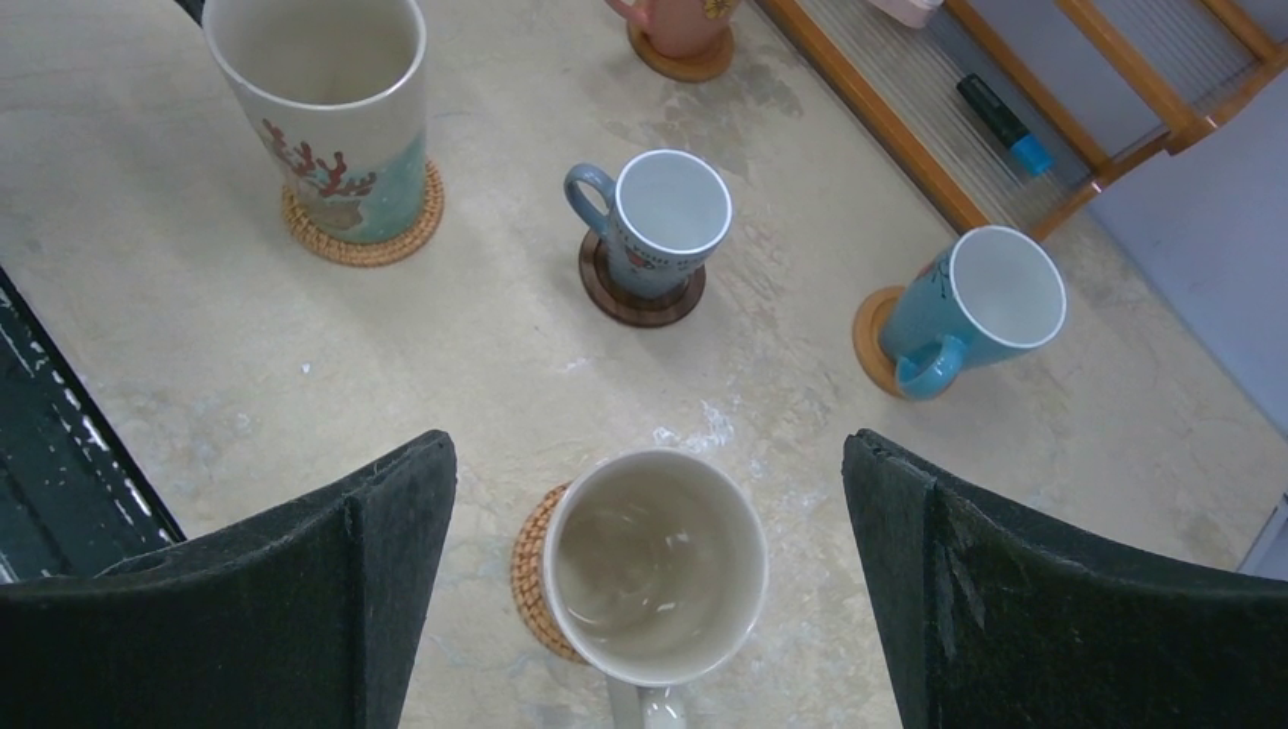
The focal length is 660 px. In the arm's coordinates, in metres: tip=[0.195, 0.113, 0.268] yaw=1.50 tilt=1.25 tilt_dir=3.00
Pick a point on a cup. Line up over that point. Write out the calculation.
Cup: pixel (655, 555)
Where the gripper would land: (559, 547)
Error right in the image ≈ 0.055 m
Error up in the image ≈ -0.003 m
Image right, in the arm's axes = (cos(yaw), sin(yaw)) = (cos(1.50), sin(1.50)) = (0.071, 0.997)
Image up, in the arm's axes = (-sin(yaw), cos(yaw)) = (-0.997, 0.071)
Move = error right * image right + error up * image up = 0.055 * (0.071, 0.997) + (-0.003) * (-0.997, 0.071) = (0.007, 0.055) m
Target = tip + move = (0.195, 0.113) + (0.007, 0.055) = (0.202, 0.168) m
Length of the move = sqrt(0.007^2 + 0.055^2) = 0.055 m
Lined up already (within 0.02 m)? 0.055 >= 0.02, so no
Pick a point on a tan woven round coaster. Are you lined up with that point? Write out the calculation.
Tan woven round coaster: pixel (524, 561)
Where the gripper would land: (559, 547)
Error right in the image ≈ -0.020 m
Error up in the image ≈ -0.007 m
Image right, in the arm's axes = (cos(yaw), sin(yaw)) = (cos(1.50), sin(1.50)) = (0.071, 0.997)
Image up, in the arm's axes = (-sin(yaw), cos(yaw)) = (-0.997, 0.071)
Move = error right * image right + error up * image up = -0.020 * (0.071, 0.997) + (-0.007) * (-0.997, 0.071) = (0.006, -0.020) m
Target = tip + move = (0.195, 0.113) + (0.006, -0.020) = (0.201, 0.093) m
Length of the move = sqrt(0.006^2 + (-0.020)^2) = 0.021 m
Lined up (within 0.02 m)? 0.021 >= 0.02, so no
